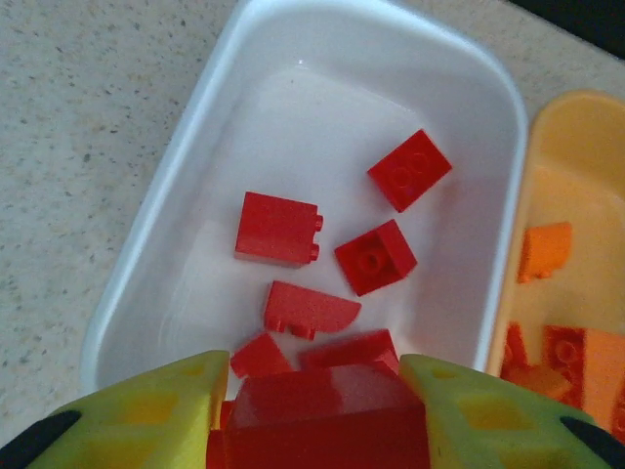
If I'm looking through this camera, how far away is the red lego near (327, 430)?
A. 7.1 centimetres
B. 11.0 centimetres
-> A
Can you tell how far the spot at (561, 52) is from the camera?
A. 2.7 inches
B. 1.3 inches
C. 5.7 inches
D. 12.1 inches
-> D
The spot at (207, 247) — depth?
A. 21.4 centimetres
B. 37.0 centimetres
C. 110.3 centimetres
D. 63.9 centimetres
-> A
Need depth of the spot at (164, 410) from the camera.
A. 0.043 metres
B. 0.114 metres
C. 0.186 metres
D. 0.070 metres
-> D
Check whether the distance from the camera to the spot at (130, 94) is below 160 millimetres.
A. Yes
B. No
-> B
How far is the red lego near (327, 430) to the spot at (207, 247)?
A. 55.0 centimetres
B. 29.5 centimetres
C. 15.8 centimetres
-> C
